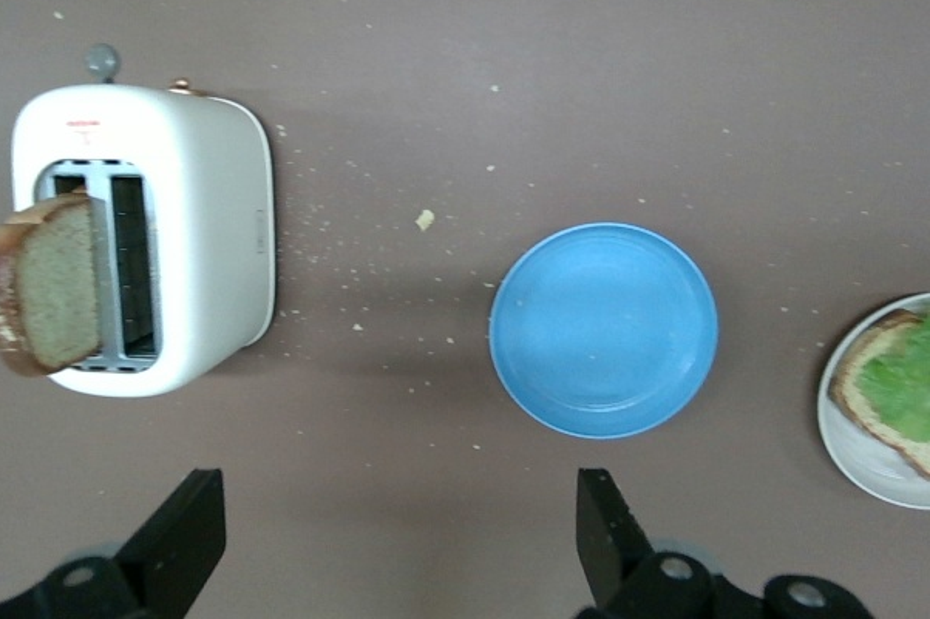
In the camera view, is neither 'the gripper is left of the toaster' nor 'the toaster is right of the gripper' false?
No

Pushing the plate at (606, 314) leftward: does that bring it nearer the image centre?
Yes

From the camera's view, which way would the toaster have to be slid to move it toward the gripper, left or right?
Right

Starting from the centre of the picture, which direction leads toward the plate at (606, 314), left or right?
Right

